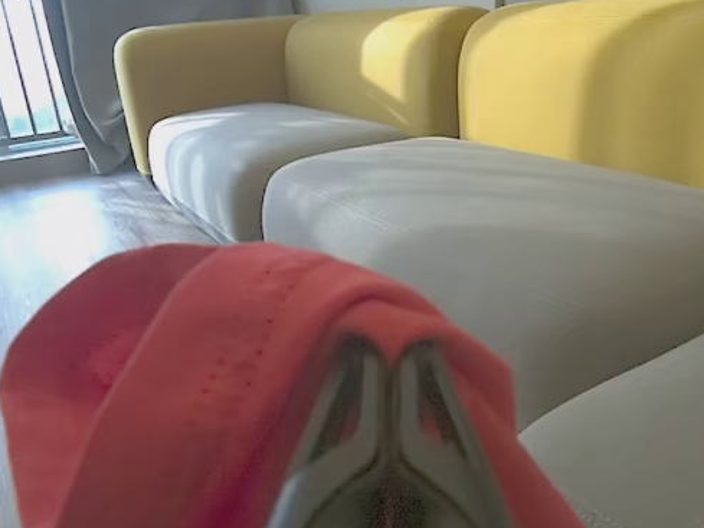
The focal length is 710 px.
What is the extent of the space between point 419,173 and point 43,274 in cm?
135.5

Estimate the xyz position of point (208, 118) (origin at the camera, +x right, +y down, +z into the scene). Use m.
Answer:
(-0.491, -0.499, 2.477)

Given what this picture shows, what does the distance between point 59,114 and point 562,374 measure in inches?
133.03

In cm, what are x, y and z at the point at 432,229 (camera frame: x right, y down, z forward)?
(13.2, -5.7, 116.1)

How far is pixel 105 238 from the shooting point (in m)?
2.515

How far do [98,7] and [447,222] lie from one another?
2.857m

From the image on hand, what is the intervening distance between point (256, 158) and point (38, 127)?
225.4cm

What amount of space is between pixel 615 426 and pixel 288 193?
3.734ft

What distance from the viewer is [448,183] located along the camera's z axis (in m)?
1.348

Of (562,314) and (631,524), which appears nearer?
(631,524)

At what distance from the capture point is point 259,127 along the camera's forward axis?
2.181 m

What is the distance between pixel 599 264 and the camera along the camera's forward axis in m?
0.940

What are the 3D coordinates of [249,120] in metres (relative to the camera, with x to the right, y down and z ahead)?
(-0.326, -0.463, 2.313)

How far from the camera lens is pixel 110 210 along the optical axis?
2875mm

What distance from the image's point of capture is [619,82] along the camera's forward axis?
4.605 ft

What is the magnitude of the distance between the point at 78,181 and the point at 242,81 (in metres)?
1.022

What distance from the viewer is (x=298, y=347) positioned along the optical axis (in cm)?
11.1

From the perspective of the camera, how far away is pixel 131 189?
3.182 metres

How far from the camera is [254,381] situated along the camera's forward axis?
0.112 metres
